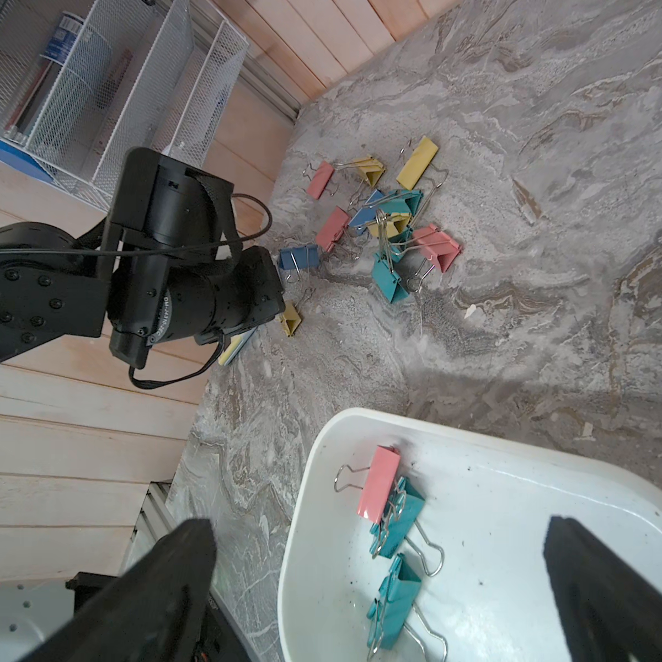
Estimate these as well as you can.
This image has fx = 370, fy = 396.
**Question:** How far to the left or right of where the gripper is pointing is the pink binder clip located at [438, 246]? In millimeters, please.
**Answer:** 49 millimeters right

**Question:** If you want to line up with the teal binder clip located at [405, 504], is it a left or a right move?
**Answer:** right

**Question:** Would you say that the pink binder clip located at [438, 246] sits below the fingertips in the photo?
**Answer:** no

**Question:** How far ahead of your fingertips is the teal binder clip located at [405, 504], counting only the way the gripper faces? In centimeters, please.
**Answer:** about 12.3 centimeters

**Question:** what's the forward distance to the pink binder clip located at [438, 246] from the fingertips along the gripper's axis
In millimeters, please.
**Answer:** about 273 millimeters

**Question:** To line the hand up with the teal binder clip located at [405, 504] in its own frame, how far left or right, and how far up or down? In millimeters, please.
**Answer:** 15 millimeters right and 139 millimeters down

